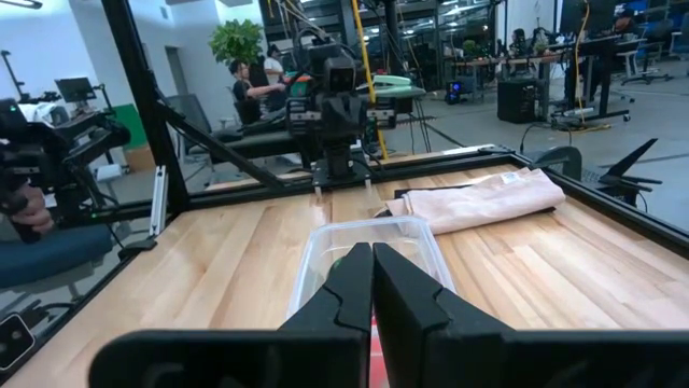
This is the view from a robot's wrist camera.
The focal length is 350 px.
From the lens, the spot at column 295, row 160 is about 1.15 m away.
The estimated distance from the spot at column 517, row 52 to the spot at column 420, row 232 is 5.14 m.
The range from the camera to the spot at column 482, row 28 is 4.71 m.
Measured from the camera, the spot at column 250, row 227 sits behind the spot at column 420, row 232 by 0.27 m.
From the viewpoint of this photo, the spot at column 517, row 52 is 4.56 m away.
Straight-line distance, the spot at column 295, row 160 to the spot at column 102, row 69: 4.65 m.
